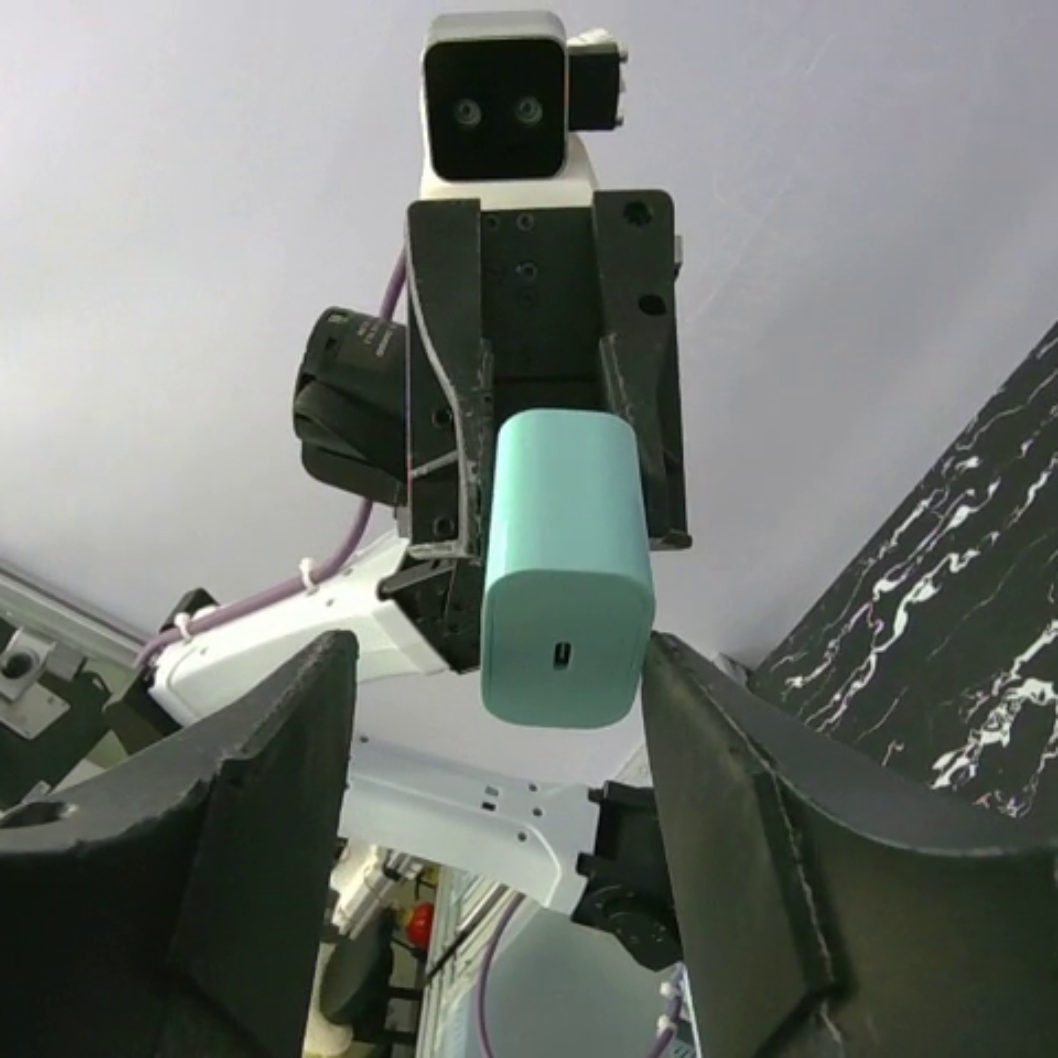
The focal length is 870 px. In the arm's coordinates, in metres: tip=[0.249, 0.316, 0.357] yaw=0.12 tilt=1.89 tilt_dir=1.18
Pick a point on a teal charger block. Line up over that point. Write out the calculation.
Teal charger block: at (569, 583)
Spot straight below the gripper: (560, 689)
Gap right in the image ≈ 0.021 m
Gap up in the image ≈ -0.014 m, ignoring height (the point only appears above the landing spot because of the viewpoint)
Image right, in the arm's axes = (cos(yaw), sin(yaw)) = (cos(0.12), sin(0.12)) = (0.993, 0.120)
Image up, in the arm's axes = (-sin(yaw), cos(yaw)) = (-0.120, 0.993)
Move = gap right × image right + gap up × image up = 0.021 × (0.993, 0.120) + (-0.014) × (-0.120, 0.993) = (0.023, -0.011) m
Target = tip + move = (0.249, 0.316) + (0.023, -0.011) = (0.272, 0.305) m
Distance to move = √(0.023² + (-0.011)²) = 0.025 m
Lined up before moving (within 0.02 m)? 0.025 ≥ 0.02, so no
